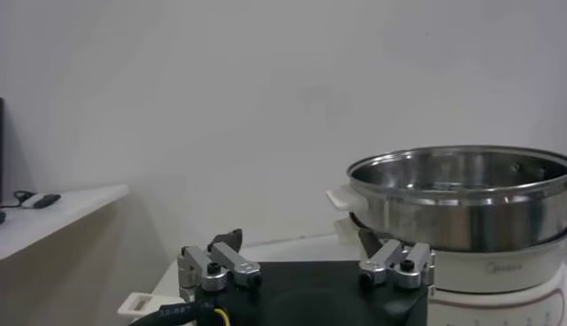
distance from pixel (399, 97) to the steamer at pixel (460, 199) is roughly 0.447 m
distance from pixel (379, 41) to pixel (108, 221) is roughly 0.793 m
distance from pixel (436, 220) to pixel (489, 238) is roughly 0.058 m
